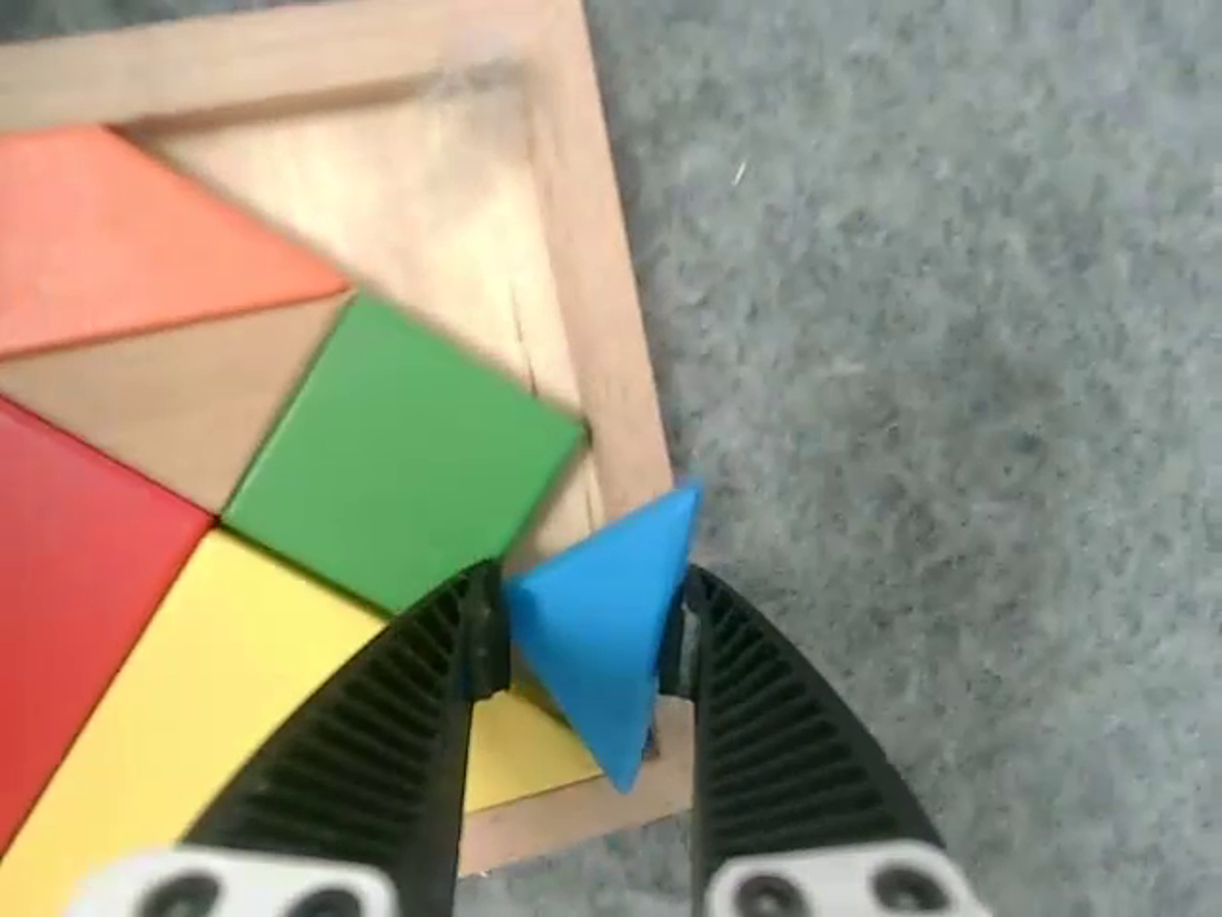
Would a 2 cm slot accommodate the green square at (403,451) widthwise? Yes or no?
No

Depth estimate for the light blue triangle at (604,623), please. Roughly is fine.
~12 cm

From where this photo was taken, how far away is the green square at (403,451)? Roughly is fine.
~14 cm

